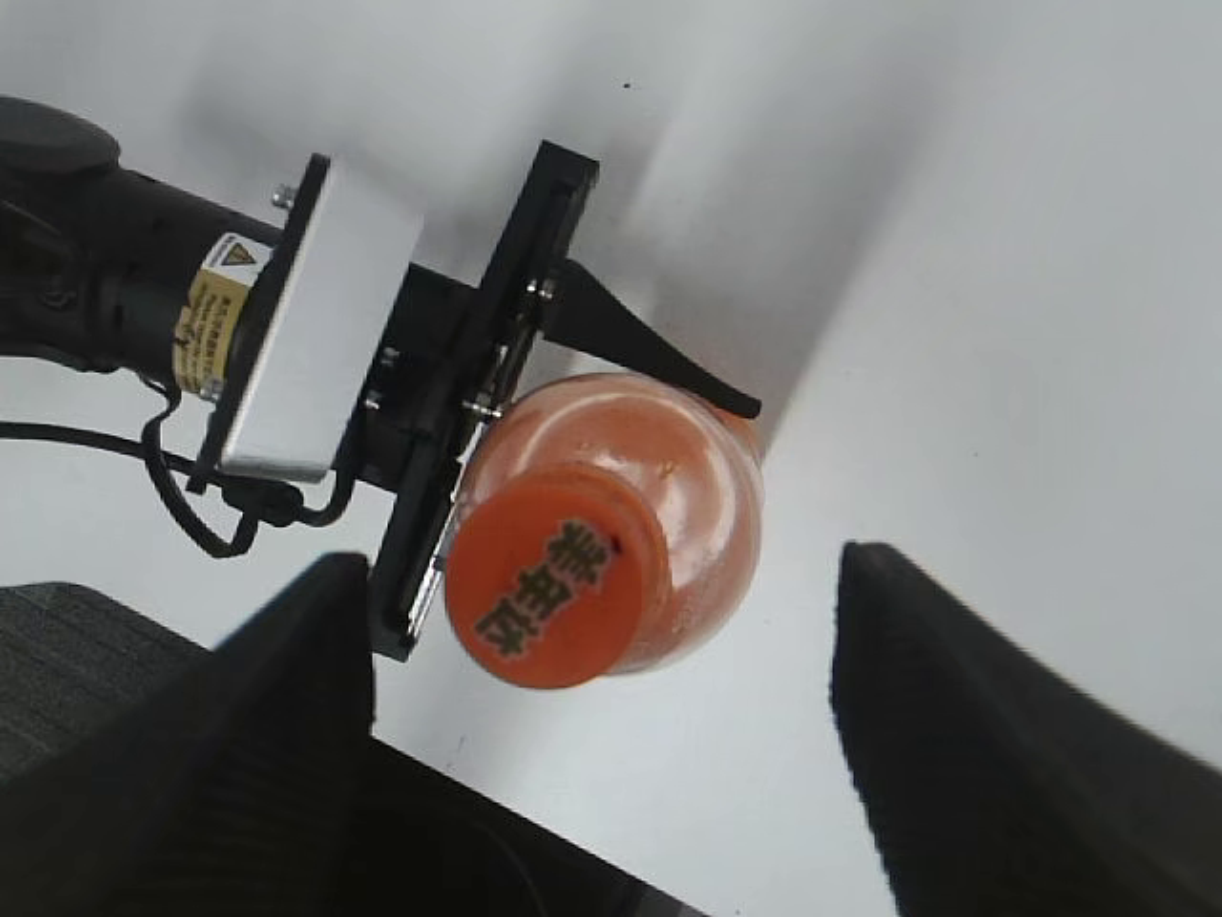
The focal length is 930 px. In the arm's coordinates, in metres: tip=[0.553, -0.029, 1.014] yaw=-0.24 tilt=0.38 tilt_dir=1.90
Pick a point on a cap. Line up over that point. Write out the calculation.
Cap: pixel (556, 595)
Where the gripper would land: (611, 613)
Offset right in the picture ≈ -0.007 m
Offset up in the picture ≈ 0.002 m
Picture right, in the arm's axes = (cos(yaw), sin(yaw)) = (cos(-0.24), sin(-0.24)) = (0.971, -0.238)
Picture up, in the arm's axes = (-sin(yaw), cos(yaw)) = (0.238, 0.971)
Move = offset right × picture right + offset up × picture up = -0.007 × (0.971, -0.238) + 0.002 × (0.238, 0.971) = (-0.006, 0.004) m
New position = tip + move = (0.553, -0.029) + (-0.006, 0.004) = (0.547, -0.025) m
Length of the move = √((-0.006)² + 0.004²) = 0.007 m
Lined up already (within 0.02 m)? 0.007 < 0.02, so yes
